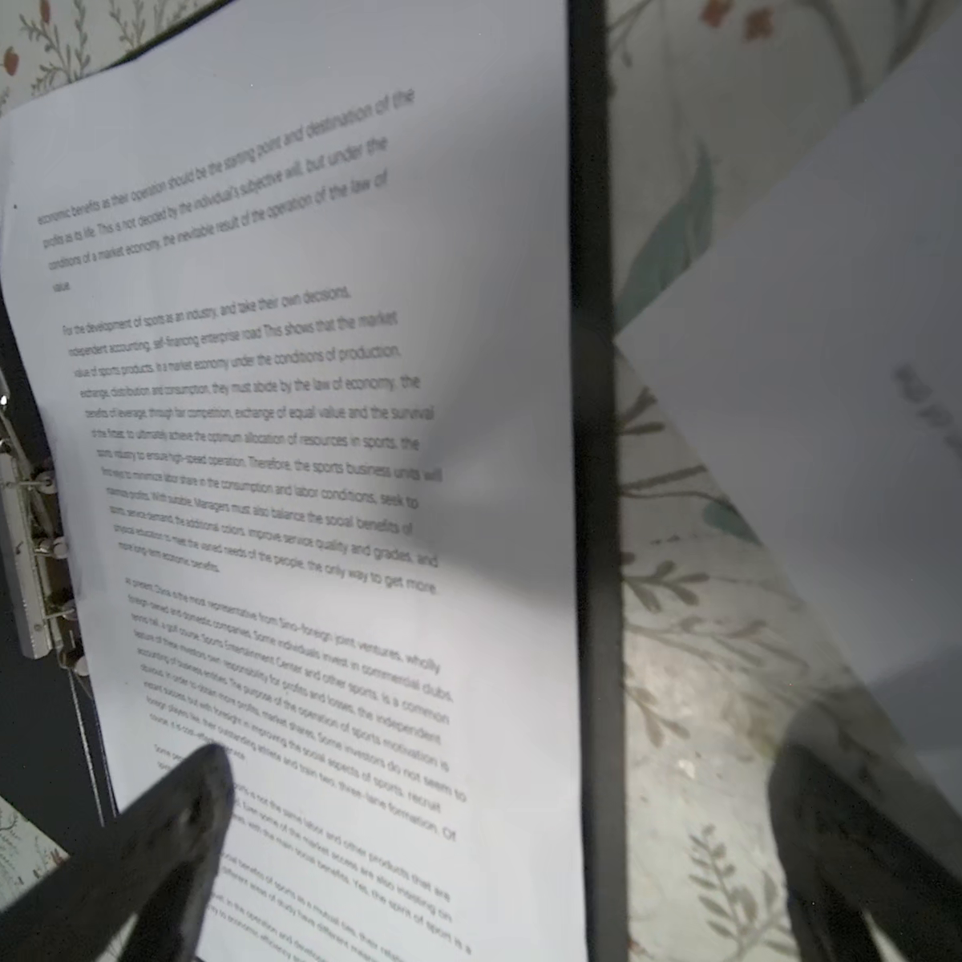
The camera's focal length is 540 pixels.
Prompt: which way to nudge the arm for the files at 295,399, left or right
Answer in JSON.
Response: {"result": "left"}

Prompt: From the wrist camera view, is the metal clip at 28,534 on the gripper's left side? Answer in JSON.
Response: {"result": true}

Prompt: Tell me how much farther the gripper must advance to line up with the files at 295,399. Measure in cm. Answer in JSON.
Response: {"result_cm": 6.8}

Prompt: Which vertical way does the arm shift, in its camera's picture, to aim straight at the files at 295,399? Answer in JSON.
Response: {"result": "up"}

Prompt: What is the depth value of the metal clip at 28,534? Measure in cm. Answer in JSON.
Response: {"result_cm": 18.9}

